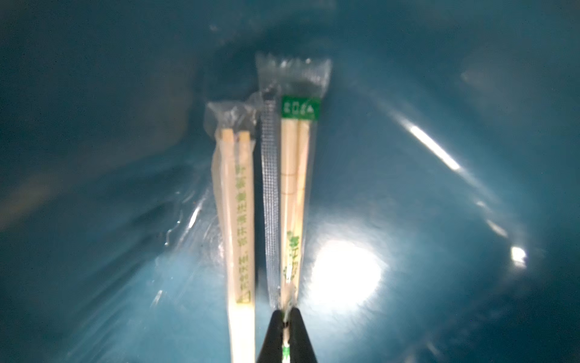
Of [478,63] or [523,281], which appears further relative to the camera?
[523,281]

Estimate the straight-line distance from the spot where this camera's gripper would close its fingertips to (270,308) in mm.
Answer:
13

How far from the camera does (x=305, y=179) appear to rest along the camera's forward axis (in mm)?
78

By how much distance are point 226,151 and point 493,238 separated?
0.113 metres

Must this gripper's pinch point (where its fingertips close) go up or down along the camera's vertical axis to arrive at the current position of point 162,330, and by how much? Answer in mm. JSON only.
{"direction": "down", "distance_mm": 29}

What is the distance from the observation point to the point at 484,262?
8.9cm

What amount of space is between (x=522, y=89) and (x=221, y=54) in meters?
0.093

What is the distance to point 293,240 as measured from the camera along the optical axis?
0.287 feet

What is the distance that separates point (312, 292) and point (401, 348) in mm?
64

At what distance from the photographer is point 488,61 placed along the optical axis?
2.37 inches

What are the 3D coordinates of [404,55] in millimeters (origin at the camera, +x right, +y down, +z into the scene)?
(35, -37, 61)

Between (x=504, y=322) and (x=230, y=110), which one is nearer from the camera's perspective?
(x=230, y=110)

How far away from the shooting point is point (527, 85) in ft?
0.203

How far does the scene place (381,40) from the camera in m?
0.059

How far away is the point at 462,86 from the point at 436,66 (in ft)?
0.036

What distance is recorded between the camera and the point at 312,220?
85 mm

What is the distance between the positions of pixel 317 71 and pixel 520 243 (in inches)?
4.16

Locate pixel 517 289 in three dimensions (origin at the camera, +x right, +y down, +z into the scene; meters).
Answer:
(0.107, 0.044, 0.094)

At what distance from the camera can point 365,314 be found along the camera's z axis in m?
0.105

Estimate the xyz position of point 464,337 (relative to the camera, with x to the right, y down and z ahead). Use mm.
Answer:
(95, 75, 108)

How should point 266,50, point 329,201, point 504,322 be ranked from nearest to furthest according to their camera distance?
point 266,50 < point 329,201 < point 504,322

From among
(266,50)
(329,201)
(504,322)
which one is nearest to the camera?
(266,50)

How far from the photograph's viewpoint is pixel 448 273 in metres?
0.092

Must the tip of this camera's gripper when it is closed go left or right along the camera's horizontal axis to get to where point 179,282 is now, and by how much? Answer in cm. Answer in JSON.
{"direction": "left", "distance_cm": 5.6}

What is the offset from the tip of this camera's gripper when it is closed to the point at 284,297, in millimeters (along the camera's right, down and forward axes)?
(-2, -2, 1)

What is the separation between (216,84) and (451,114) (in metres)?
0.077
